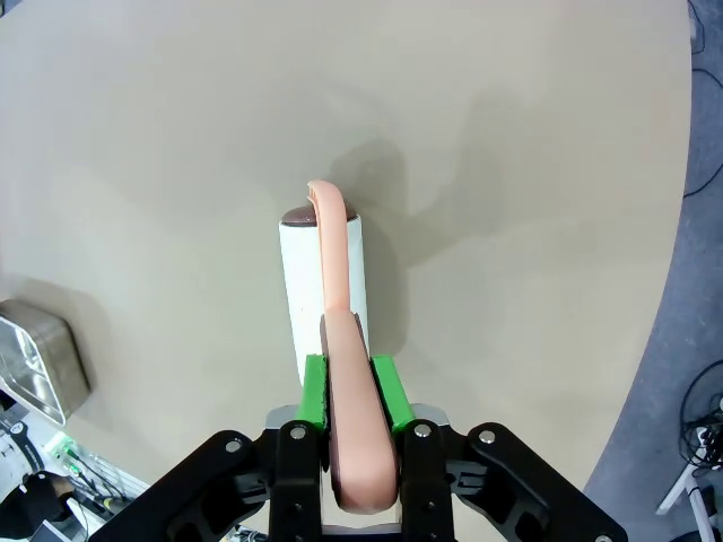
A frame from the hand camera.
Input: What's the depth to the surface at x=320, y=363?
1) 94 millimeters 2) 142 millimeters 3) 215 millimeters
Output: 2
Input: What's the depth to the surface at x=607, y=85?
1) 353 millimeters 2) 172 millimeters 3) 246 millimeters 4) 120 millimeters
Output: 2
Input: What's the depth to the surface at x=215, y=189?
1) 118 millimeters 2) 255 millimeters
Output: 2
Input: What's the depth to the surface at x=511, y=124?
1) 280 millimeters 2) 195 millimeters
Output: 2
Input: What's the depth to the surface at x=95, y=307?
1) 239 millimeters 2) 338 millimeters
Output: 2
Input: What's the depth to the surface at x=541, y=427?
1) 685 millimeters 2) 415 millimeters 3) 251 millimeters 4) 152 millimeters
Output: 3
